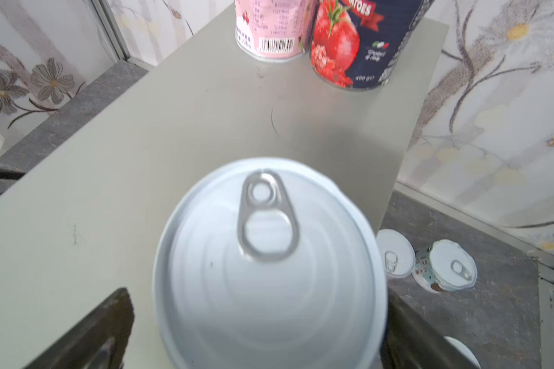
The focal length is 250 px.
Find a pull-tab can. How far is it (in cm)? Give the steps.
Pixel: (270, 274)
Edges: (153, 273), (384, 273)
Size in pixels = 384 - 153 = 231 px
Actual size ≈ 7.4 cm
Depth = focal length · actual size / size in pixels = 250 · 7.4 / 231 = 8.0 cm
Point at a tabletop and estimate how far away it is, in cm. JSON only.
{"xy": [156, 123], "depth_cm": 18.7}
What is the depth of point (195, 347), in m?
0.07
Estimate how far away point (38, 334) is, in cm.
12.1
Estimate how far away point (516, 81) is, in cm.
35.5
